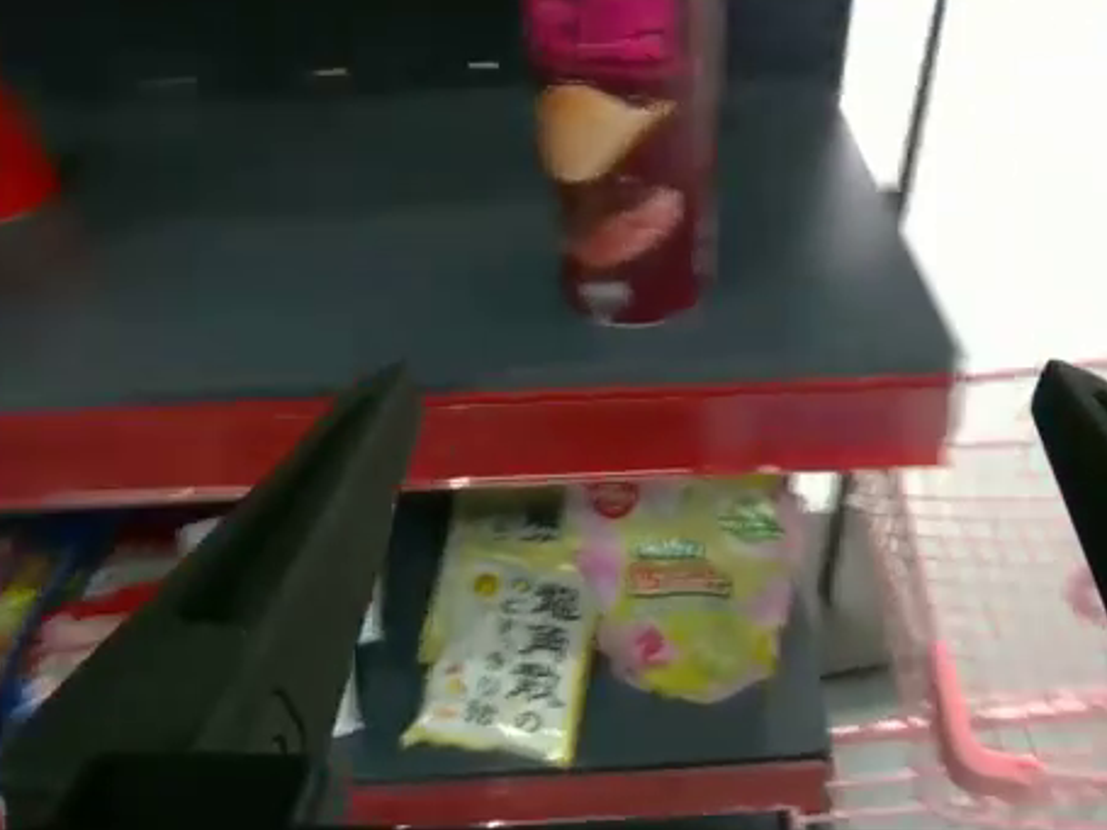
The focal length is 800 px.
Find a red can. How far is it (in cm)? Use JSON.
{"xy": [624, 30], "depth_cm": 24.2}
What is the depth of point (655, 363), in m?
0.312
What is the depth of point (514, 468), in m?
0.324
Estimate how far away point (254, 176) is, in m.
0.448
